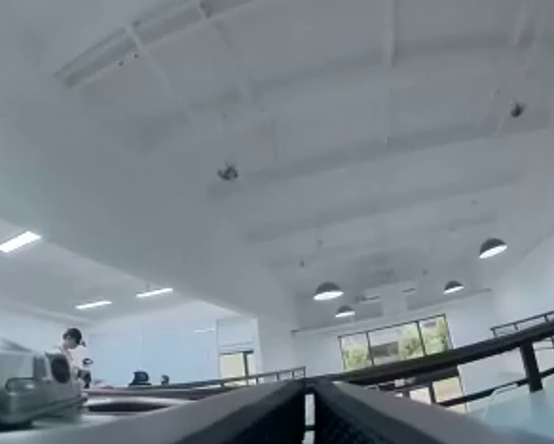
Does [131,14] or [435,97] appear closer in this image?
[131,14]

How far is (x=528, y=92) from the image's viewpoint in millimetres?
2990

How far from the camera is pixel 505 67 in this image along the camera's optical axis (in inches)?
97.03

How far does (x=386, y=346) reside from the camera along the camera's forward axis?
21.755 feet

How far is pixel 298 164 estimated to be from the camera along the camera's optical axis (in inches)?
168.25

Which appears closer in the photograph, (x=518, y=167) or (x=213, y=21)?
(x=213, y=21)

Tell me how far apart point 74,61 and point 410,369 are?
334.3cm

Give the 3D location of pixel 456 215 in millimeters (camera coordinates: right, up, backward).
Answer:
(4061, 197, -5778)

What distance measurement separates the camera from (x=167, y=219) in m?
3.836

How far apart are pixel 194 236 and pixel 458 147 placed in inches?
175.65

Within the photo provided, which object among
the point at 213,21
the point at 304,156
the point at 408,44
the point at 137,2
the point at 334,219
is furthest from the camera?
the point at 334,219

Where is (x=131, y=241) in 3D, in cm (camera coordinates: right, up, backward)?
(-171.4, -21.8, -321.9)

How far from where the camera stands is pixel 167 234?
12.483ft

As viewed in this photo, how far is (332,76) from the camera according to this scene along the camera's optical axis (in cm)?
294.1

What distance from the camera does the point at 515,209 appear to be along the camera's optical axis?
197.56 inches

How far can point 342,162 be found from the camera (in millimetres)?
4139

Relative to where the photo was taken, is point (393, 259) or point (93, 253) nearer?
point (93, 253)

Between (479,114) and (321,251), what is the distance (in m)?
4.408

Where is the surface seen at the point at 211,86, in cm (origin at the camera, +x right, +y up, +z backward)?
(-70.8, 144.5, -290.8)

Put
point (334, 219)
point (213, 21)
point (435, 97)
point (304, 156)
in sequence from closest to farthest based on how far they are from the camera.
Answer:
1. point (213, 21)
2. point (435, 97)
3. point (304, 156)
4. point (334, 219)

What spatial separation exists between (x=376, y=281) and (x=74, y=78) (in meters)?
7.182

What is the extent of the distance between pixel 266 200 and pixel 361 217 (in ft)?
6.390

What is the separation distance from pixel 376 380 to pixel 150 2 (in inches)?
113.86
